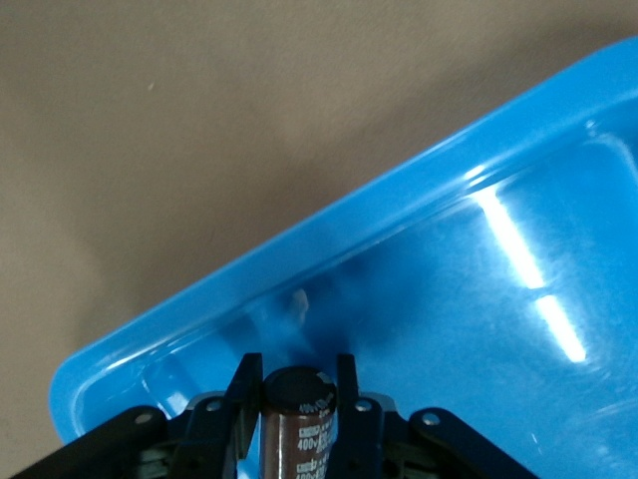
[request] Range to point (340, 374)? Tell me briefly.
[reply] Maybe 14.1 cm.
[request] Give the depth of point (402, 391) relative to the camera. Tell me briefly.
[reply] Depth: 15.6 cm.
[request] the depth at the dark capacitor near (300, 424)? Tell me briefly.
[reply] The depth is 12.9 cm.
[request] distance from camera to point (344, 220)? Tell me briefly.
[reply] That's 11.1 cm.
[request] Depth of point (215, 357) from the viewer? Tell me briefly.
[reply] Roughly 16.5 cm.
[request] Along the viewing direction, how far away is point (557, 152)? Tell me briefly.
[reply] Its depth is about 12.1 cm.
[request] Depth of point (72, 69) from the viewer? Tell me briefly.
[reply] Around 14.4 cm.
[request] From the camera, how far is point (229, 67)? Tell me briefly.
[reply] 13.5 cm, roughly.
